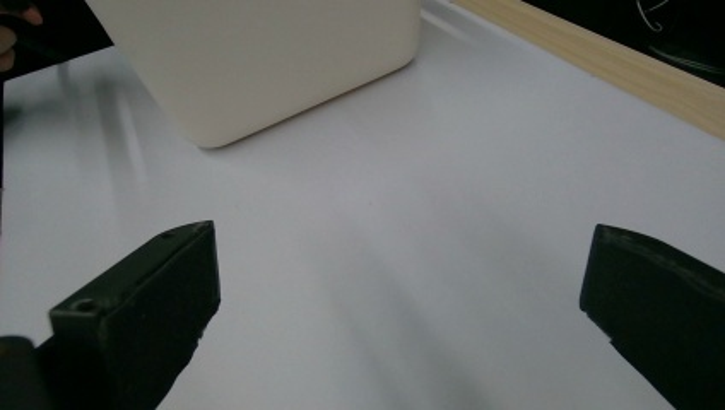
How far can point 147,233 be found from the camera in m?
0.282

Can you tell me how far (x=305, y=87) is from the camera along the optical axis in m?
0.322

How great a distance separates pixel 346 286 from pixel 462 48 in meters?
0.289

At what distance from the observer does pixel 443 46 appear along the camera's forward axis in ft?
1.291

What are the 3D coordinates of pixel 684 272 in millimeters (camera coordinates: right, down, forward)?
(57, 12, 65)

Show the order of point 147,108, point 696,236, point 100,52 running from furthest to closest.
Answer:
point 100,52, point 147,108, point 696,236

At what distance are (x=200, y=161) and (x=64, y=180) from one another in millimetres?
127

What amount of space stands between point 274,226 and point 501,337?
0.166 metres

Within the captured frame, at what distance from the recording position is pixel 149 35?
237 mm

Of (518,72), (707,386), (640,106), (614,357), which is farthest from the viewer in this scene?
(518,72)

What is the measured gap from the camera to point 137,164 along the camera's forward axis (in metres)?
0.332

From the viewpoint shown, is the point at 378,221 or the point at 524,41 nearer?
the point at 378,221

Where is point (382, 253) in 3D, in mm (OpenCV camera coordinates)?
(13, 32, 247)

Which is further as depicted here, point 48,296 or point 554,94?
point 554,94

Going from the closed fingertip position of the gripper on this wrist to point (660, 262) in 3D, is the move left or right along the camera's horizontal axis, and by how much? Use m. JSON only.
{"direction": "right", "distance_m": 0.047}

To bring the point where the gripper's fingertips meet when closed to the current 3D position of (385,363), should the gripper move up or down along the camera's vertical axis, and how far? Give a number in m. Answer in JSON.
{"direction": "down", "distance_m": 0.080}

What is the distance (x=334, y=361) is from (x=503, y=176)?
0.177 meters

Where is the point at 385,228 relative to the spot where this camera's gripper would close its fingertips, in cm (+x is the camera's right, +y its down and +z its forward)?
(0.8, 1.0, 14.7)

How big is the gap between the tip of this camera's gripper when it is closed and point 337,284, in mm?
133

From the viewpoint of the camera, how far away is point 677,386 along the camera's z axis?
0.222ft

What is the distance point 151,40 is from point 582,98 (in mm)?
340

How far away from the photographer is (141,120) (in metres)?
0.374

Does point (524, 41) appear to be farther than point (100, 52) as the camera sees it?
No

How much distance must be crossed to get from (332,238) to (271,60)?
147 mm

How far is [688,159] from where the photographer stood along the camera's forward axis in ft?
0.882

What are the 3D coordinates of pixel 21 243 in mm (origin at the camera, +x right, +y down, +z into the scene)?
(-268, 31, 291)

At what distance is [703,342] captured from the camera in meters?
0.063
